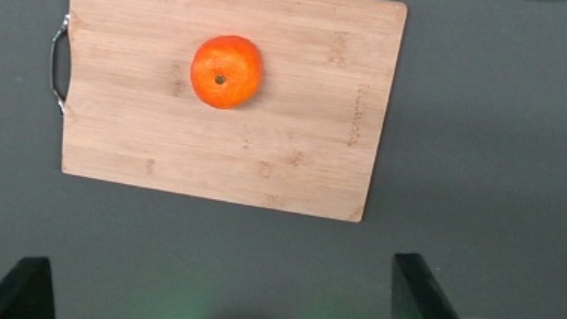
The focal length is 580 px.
| the orange vertical offset from gripper line, tool frame | 3.9 centimeters up |
| jaw tips to the cutting board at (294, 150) forward along the approach axis | 43.9 centimeters |
| the orange forward offset from the fingertips along the gripper's axis | 37.0 centimeters |
| the cutting board horizontal offset from tool tip | 4.5 centimeters to the right |
